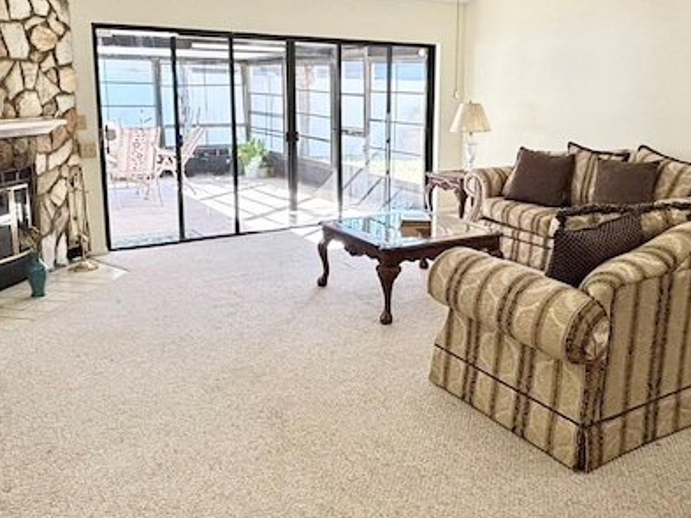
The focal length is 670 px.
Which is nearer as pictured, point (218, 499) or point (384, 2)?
point (218, 499)

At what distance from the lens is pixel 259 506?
244 centimetres

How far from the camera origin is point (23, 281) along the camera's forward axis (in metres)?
5.14

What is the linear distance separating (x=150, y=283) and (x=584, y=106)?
3988 mm

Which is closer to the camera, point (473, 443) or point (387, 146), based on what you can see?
point (473, 443)

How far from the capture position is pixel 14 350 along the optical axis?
390 centimetres

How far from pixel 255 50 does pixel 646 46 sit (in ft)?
11.5

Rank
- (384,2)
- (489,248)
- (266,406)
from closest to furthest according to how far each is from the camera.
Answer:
(266,406) < (489,248) < (384,2)

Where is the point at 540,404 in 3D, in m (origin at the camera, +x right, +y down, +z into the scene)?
(0.78, 0.58, 2.66)

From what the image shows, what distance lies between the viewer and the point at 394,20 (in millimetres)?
6876

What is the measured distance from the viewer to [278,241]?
6306mm

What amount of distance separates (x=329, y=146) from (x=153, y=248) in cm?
207

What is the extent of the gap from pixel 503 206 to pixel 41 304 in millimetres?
3433

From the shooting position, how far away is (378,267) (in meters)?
4.09

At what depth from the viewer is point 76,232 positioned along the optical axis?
18.8ft

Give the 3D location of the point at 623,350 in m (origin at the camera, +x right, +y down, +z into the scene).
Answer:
(1.06, 0.35, 2.49)

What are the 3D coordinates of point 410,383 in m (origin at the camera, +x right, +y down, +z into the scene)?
(0.32, 0.61, 3.32)

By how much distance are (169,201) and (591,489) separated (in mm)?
5171

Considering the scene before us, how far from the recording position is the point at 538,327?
96.8 inches

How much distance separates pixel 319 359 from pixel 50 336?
1610 millimetres

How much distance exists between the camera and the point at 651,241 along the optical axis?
265 centimetres

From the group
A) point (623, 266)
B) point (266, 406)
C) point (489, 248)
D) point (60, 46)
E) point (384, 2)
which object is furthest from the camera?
point (384, 2)

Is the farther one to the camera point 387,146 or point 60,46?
point 387,146
